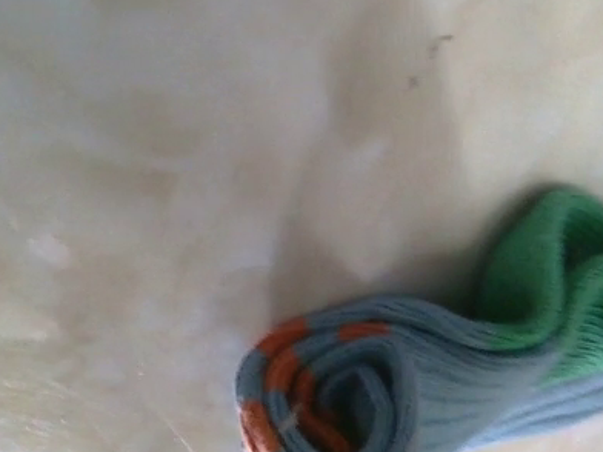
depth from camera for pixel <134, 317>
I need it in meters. 0.094
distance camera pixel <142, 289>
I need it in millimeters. 91
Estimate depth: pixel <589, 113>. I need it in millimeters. 106
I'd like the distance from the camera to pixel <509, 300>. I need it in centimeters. 12.0
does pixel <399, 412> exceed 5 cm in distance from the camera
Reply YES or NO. YES.
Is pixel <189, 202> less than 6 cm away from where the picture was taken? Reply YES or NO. NO.
